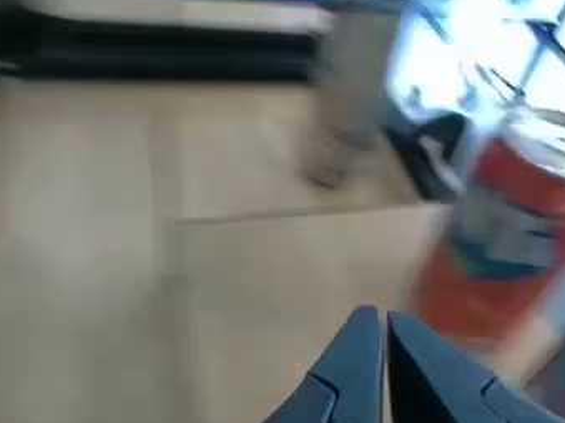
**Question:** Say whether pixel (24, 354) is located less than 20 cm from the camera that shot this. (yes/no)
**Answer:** no

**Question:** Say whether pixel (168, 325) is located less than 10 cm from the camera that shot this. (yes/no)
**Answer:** no

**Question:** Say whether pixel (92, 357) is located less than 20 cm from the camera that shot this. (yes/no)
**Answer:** no

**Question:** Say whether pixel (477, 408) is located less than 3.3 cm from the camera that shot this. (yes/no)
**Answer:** no

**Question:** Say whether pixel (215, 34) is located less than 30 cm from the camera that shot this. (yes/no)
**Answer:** no

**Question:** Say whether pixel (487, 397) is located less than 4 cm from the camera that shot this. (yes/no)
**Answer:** no

